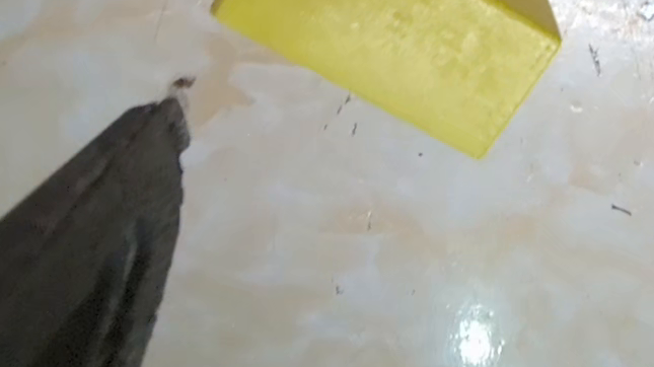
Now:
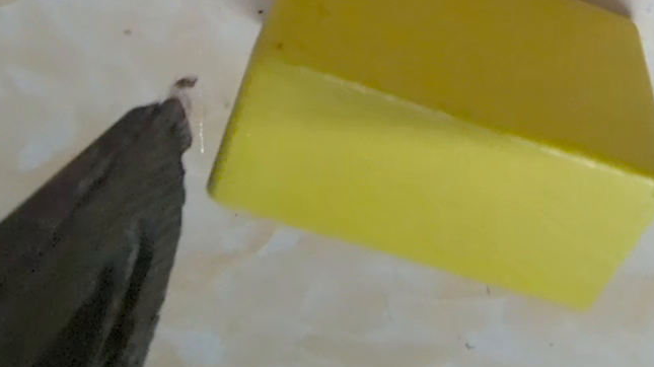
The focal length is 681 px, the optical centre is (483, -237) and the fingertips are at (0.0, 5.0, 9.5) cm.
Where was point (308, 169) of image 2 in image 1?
out of view
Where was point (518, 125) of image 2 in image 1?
out of view
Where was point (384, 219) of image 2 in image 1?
[346, 49]
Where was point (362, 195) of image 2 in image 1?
[335, 24]
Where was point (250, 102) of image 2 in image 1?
out of view
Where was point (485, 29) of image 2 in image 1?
out of view
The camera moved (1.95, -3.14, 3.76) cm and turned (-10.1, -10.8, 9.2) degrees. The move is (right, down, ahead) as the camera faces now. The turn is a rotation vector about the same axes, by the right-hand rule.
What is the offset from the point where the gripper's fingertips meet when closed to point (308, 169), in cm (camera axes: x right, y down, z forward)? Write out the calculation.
Match in image 1: out of view, so can't triangulate
Estimated depth ~ 9.1 cm
Right of the camera ~ -2.3 cm
Down from the camera ~ 5.1 cm
Offset = (right, down, depth) - fingertips = (-2.3, 5.1, 9.1) - (0.0, 5.0, 9.5) = (-2.3, 0.1, -0.4) cm
If I closed now, would that point be between the fingertips? maybe
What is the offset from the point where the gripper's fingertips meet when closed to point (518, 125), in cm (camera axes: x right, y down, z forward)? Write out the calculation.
Match in image 1: out of view, so can't triangulate
Estimated depth ~ 9.0 cm
Right of the camera ~ 0.5 cm
Down from the camera ~ 4.5 cm
Offset = (right, down, depth) - fingertips = (0.5, 4.5, 9.0) - (0.0, 5.0, 9.5) = (0.5, -0.5, -0.5) cm
If I closed now, would that point be between the fingertips? yes
